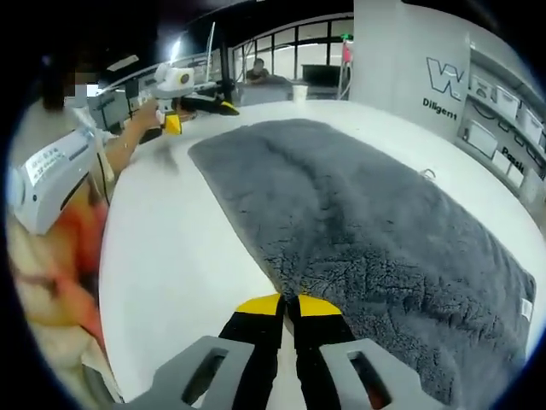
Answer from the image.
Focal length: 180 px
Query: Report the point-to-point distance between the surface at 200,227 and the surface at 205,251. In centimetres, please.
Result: 3.3
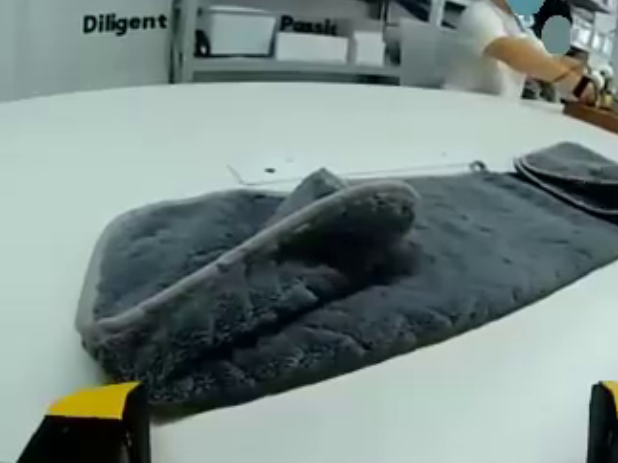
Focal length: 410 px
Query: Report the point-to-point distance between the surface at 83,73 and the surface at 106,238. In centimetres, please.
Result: 240.4
